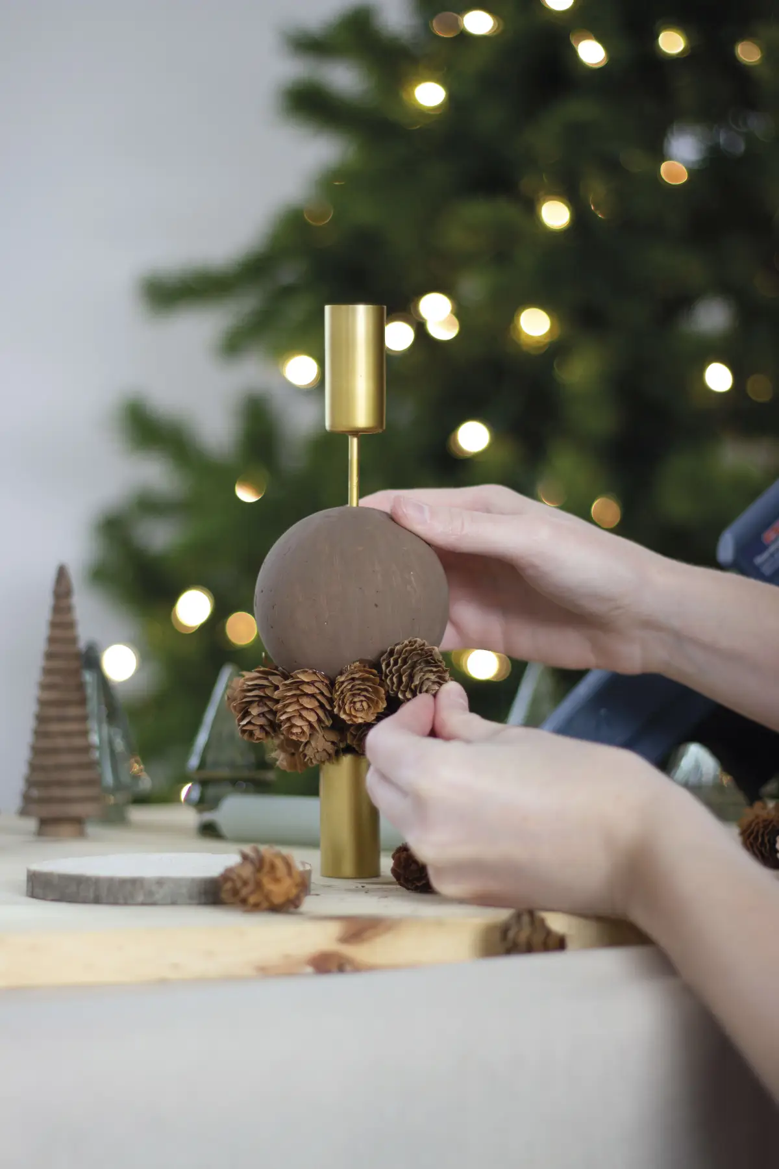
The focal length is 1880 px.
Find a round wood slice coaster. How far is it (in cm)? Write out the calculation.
Pixel: (134, 878)
Opposite edges: (27, 882), (309, 871)
Span in the image = sqrt((309 - 27)**2 + (882 - 871)**2) = 282 px
Physical span ~ 11.9 cm
Depth = focal length * physical span / span in the image = 1880 * 11.9 / 282 = 79.3 cm
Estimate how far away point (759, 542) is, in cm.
111.5
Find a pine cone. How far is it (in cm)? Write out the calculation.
Pixel: (264, 882)
Opposite edges: (220, 879), (308, 884)
Span in the image = sqrt((308 - 220)**2 + (884 - 879)**2) = 88 px
Physical span ~ 3.6 cm
Depth = focal length * physical span / span in the image = 1880 * 3.6 / 88 = 76.9 cm
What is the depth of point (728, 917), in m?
0.705
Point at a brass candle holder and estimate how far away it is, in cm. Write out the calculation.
Pixel: (352, 421)
Opposite edges: (347, 875), (356, 304)
Span in the image = sqrt((356 - 347)**2 + (875 - 304)**2) = 571 px
Physical span ~ 28.1 cm
Depth = focal length * physical span / span in the image = 1880 * 28.1 / 571 = 92.5 cm
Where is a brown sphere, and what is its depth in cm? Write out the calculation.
Pixel: (348, 590)
Opposite edges: (255, 613), (441, 568)
Span in the image = sqrt((441 - 255)**2 + (613 - 568)**2) = 191 px
Physical span ~ 8.9 cm
Depth = focal length * physical span / span in the image = 1880 * 8.9 / 191 = 87.6 cm
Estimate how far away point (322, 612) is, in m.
0.865
